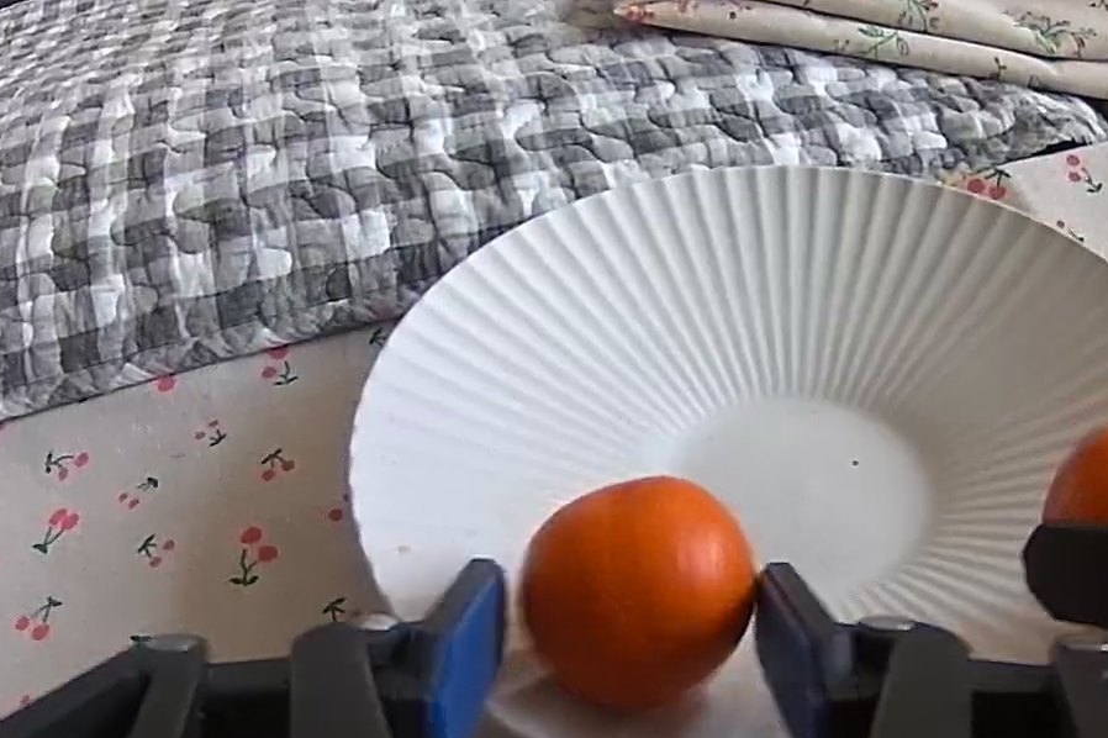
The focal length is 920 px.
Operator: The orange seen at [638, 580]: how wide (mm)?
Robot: 36 mm
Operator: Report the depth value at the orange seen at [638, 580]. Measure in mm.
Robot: 130 mm
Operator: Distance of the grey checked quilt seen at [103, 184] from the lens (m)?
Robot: 0.294 m
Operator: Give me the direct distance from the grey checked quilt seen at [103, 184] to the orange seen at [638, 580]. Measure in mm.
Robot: 273 mm
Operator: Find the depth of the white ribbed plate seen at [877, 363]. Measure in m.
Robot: 0.259 m
